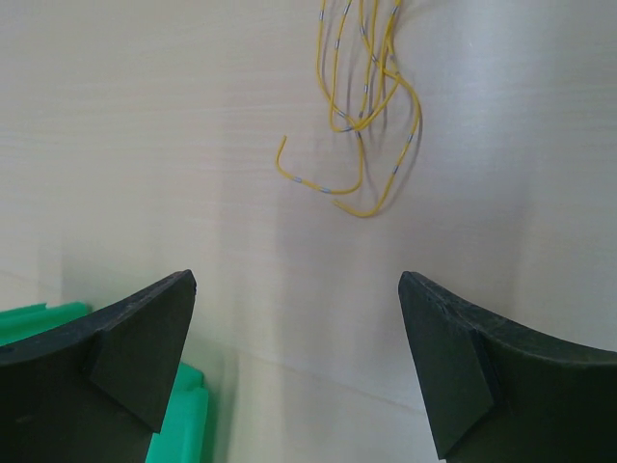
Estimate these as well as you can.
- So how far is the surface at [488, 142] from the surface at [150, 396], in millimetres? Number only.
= 149
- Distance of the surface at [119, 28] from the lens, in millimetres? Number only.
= 249
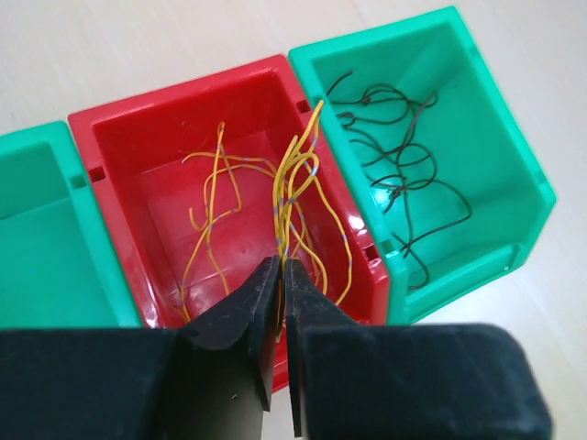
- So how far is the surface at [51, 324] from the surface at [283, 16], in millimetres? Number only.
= 289
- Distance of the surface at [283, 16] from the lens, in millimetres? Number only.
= 298
